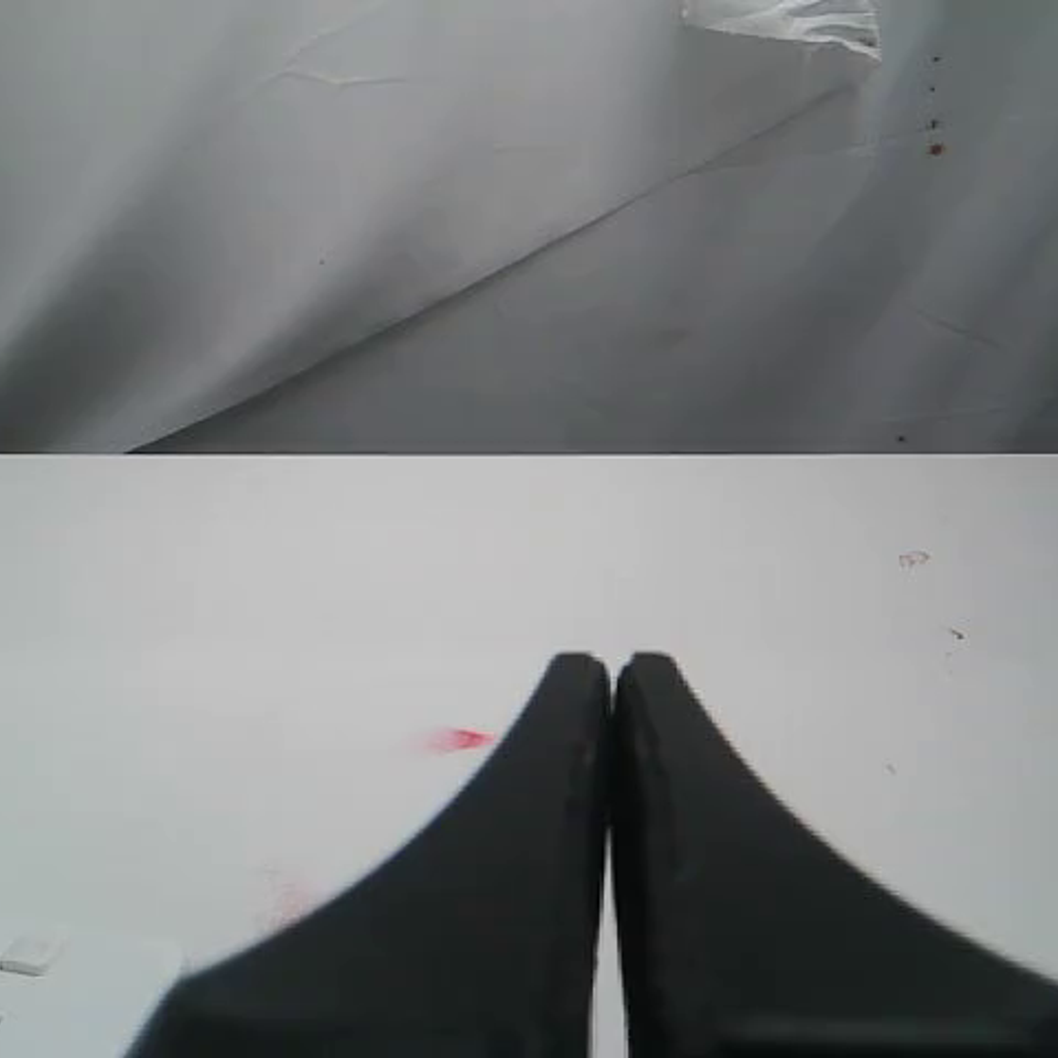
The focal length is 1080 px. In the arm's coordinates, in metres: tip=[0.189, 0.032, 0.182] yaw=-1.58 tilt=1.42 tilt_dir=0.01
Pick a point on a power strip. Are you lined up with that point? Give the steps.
Power strip: at (25, 986)
Spot straight below the gripper: below the picture
Error right in the picture ≈ -0.174 m
Error up in the picture ≈ 0.112 m
Picture right, in the arm's axes = (cos(yaw), sin(yaw)) = (cos(-1.58), sin(-1.58)) = (-0.009, -1.000)
Picture up, in the arm's axes = (-sin(yaw), cos(yaw)) = (1.000, -0.009)
Move = error right × picture right + error up × picture up = -0.174 × (-0.009, -1.000) + 0.112 × (1.000, -0.009) = (0.114, 0.173) m
Goal = tip + move = (0.189, 0.032) + (0.114, 0.173) = (0.303, 0.205) m
Length of the move = √(0.114² + 0.173²) = 0.207 m
Lined up (within 0.02 m)? 0.207 ≥ 0.02, so no
